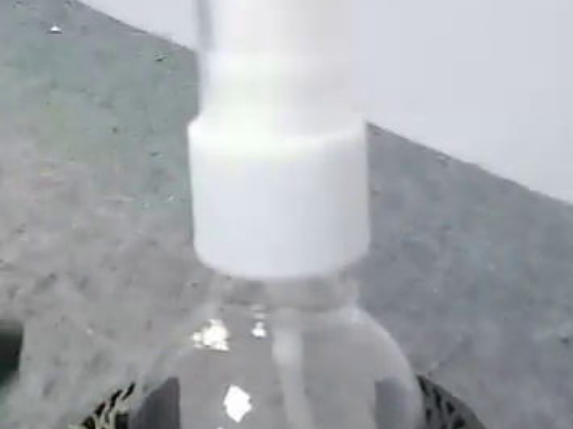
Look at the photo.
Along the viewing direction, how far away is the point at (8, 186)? 46.2 centimeters
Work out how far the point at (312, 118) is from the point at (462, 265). 37.5 centimeters
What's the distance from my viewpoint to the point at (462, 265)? 45.2 centimeters
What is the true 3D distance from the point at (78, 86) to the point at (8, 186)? 12.3 centimeters
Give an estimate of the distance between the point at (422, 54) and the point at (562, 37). 10.3 centimeters
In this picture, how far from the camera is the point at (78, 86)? 55.4 centimeters
